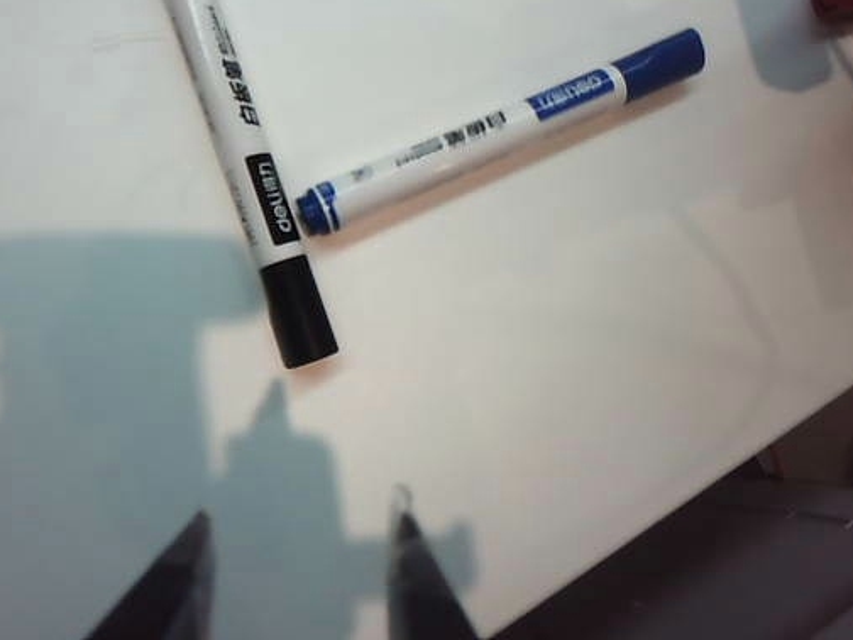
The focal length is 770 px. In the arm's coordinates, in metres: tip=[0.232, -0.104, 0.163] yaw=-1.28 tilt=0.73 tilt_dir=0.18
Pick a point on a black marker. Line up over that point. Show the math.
Black marker: pixel (298, 314)
Spot straight below the gripper: (298, 459)
Error right in the image ≈ -0.002 m
Error up in the image ≈ 0.041 m
Image right, in the arm's axes = (cos(yaw), sin(yaw)) = (cos(-1.28), sin(-1.28)) = (0.287, -0.958)
Image up, in the arm's axes = (-sin(yaw), cos(yaw)) = (0.958, 0.287)
Move = error right × image right + error up × image up = -0.002 × (0.287, -0.958) + 0.041 × (0.958, 0.287) = (0.039, 0.014) m
Target = tip + move = (0.232, -0.104) + (0.039, 0.014) = (0.271, -0.090) m
Length of the move = √(0.039² + 0.014²) = 0.041 m
Lined up already (within 0.02 m)? 0.041 ≥ 0.02, so no
